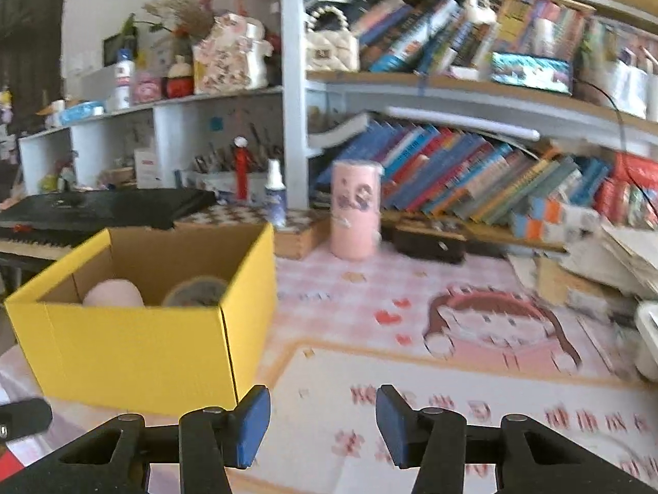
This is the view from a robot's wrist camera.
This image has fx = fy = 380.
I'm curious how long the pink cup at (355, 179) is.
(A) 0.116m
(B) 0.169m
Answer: B
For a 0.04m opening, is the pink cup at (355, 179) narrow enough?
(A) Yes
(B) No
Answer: B
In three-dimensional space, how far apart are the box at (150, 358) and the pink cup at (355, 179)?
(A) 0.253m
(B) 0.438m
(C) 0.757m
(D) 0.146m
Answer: B
